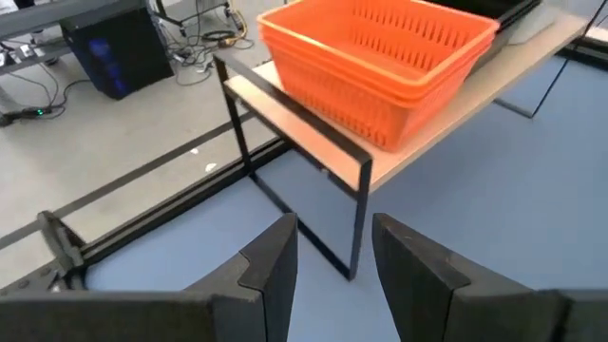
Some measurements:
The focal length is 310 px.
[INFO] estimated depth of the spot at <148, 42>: 226 cm.
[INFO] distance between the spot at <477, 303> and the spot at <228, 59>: 29 cm.
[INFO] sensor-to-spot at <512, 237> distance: 35 cm.
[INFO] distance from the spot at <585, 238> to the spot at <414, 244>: 39 cm.
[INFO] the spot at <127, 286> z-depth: 33 cm.
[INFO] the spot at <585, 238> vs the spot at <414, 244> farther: The spot at <585, 238>.
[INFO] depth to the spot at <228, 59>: 29 cm.
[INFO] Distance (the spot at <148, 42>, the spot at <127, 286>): 242 cm.
